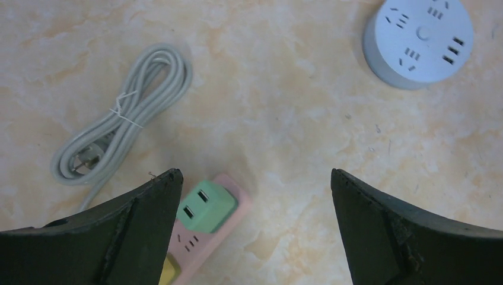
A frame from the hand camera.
Suppose two copies of the round white socket hub slid sideways at the same speed in opposite directions. Which way, right or left, is the one that exits the photo last going?
Answer: left
Hit the round white socket hub sideways toward the nearest side edge of the frame. Which way is that, right or left?
Answer: right
